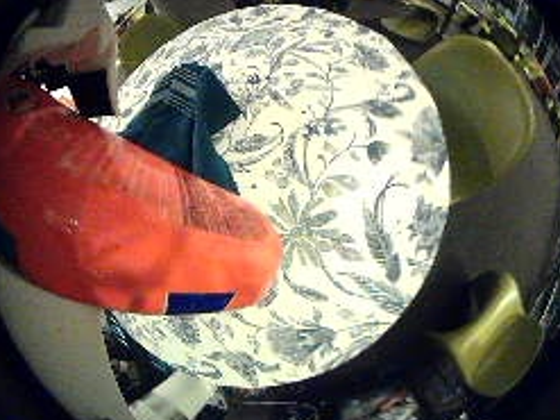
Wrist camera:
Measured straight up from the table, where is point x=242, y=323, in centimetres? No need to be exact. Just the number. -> 0
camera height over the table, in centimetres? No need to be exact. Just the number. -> 21
